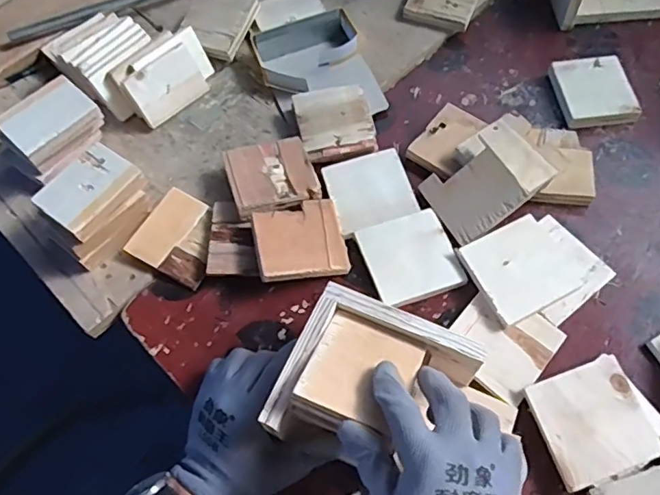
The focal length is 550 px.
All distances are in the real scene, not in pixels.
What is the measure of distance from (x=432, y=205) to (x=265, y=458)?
0.302m

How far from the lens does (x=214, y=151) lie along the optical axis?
0.650m

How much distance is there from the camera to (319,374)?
1.371 feet

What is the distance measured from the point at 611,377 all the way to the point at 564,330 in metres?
0.061

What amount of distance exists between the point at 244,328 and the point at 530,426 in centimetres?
28.3

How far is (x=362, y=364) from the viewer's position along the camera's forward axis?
0.426 meters

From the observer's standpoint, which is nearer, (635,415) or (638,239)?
(635,415)

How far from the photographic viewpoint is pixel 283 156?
23.90 inches

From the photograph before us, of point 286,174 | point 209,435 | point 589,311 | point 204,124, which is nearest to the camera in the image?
point 209,435

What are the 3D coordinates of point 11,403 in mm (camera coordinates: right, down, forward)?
(-659, 324, 1164)

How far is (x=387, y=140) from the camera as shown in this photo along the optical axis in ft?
2.101

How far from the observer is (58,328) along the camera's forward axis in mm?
1240

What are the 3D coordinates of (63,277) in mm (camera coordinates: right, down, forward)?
(-277, 31, 580)

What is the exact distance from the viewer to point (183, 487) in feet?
1.485

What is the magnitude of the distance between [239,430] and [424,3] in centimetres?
57.7

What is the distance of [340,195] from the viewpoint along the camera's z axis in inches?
23.59

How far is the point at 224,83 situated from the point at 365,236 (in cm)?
28.8

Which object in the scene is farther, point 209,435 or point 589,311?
point 589,311

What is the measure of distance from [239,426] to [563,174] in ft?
1.365

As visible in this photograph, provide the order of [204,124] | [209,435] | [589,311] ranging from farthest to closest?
[204,124]
[589,311]
[209,435]

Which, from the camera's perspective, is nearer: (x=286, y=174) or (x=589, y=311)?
(x=589, y=311)

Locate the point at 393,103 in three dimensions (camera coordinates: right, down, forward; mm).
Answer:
(79, -178, 671)

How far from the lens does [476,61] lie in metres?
0.696
